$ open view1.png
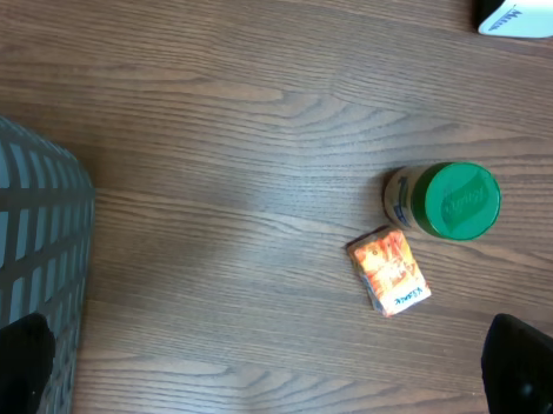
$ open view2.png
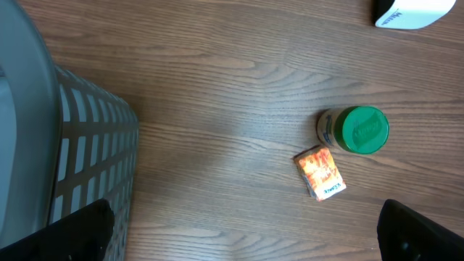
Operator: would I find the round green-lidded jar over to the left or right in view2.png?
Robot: Right.
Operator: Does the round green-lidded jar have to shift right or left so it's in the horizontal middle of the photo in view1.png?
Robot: Left.
